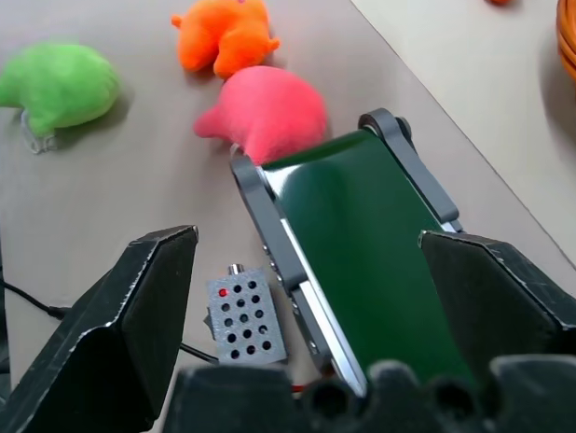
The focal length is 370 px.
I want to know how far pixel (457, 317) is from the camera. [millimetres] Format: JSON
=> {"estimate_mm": 86}
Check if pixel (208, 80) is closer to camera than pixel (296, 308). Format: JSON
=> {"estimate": false}
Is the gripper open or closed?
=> The gripper is open.
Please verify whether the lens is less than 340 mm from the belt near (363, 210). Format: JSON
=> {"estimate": true}
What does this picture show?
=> A robot gripper's view of a light-coloured table with a small green conveyor belt, a grey box with round holes, and green, pink and orange soft toys.
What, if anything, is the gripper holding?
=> Nothing
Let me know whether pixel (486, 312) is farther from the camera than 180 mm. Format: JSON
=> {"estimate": false}
